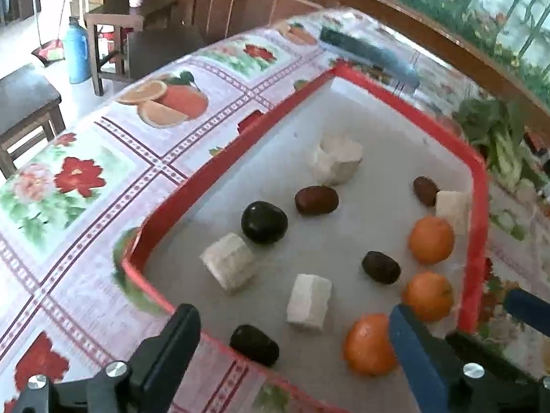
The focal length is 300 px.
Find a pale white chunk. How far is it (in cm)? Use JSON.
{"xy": [310, 295], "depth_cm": 15.3}
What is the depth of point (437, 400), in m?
0.066
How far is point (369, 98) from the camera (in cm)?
30.4
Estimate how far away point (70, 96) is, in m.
1.140
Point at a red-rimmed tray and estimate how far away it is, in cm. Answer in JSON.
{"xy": [403, 142], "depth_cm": 29.5}
